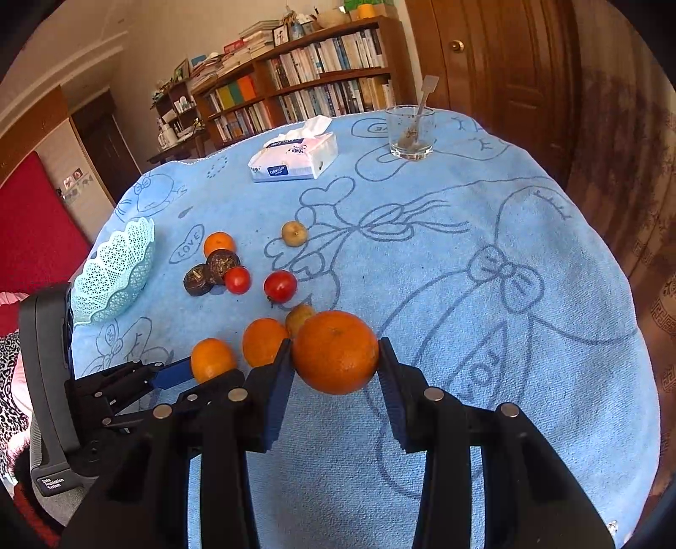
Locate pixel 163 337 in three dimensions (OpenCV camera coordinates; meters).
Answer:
(-0.190, 0.065, 0.237)

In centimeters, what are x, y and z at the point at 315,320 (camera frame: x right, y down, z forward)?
(-0.9, 1.9, 11.5)

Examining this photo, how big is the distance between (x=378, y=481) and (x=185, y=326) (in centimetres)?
23.1

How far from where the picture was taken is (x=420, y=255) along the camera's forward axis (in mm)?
226

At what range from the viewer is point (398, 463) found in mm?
122

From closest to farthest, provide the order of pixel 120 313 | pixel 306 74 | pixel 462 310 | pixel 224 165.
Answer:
pixel 462 310 < pixel 120 313 < pixel 224 165 < pixel 306 74

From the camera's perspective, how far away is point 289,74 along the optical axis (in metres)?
1.134

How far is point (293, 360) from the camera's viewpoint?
0.366ft

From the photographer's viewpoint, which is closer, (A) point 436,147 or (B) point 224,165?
(A) point 436,147

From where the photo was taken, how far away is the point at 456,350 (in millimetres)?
162

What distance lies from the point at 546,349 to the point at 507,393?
0.043 meters

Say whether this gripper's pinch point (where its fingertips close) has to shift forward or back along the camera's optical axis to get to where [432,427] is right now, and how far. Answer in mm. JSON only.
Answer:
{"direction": "back", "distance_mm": 64}

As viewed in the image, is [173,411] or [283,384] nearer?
[173,411]

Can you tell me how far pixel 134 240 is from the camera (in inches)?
14.15

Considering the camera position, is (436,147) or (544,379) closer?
(544,379)

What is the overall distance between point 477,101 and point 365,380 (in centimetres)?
138.6

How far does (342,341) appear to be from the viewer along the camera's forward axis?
105 mm

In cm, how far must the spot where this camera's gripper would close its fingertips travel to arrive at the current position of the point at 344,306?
8.2

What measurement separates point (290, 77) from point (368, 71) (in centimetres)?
51.3

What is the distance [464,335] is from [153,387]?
0.240 metres

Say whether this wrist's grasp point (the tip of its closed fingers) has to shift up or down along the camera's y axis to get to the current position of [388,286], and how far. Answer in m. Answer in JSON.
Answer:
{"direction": "up", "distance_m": 0.030}

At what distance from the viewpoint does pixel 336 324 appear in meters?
0.111

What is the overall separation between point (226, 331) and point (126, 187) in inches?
235.41

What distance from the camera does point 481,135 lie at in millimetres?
340

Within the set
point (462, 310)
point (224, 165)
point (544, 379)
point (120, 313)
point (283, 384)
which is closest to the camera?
point (283, 384)

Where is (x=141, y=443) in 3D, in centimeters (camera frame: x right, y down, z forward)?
(-5.8, 4.9, 4.9)

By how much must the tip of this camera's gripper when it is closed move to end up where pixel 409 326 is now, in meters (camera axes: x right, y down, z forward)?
(0.053, -0.001, 0.055)
